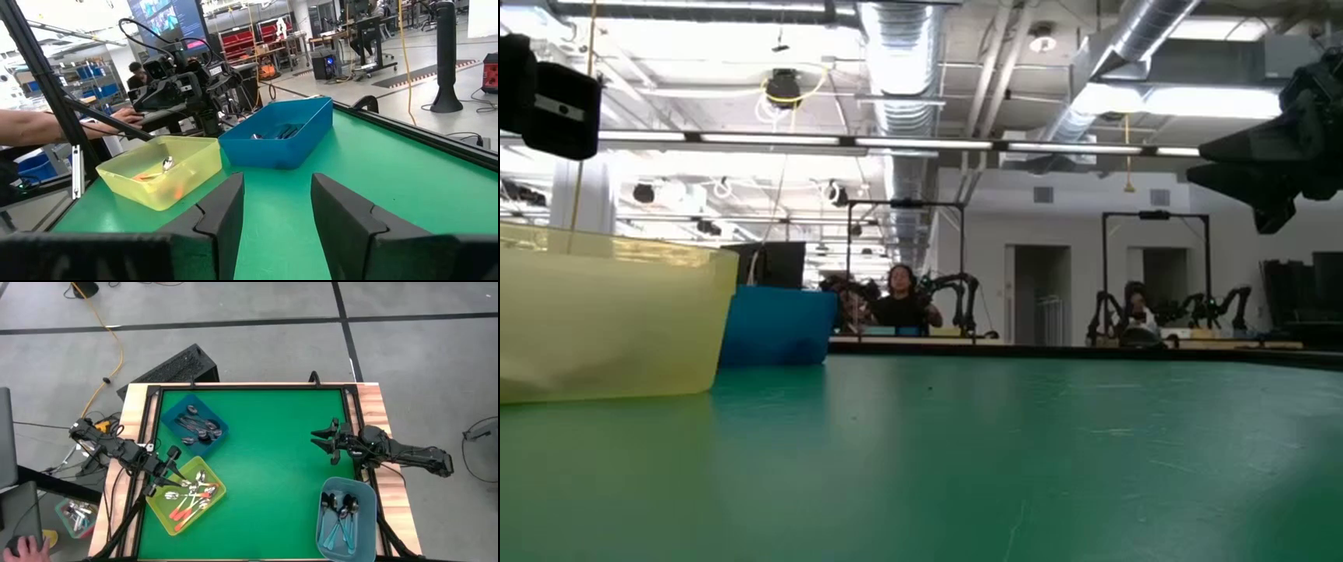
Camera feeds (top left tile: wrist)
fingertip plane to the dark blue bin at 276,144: 36.4 cm
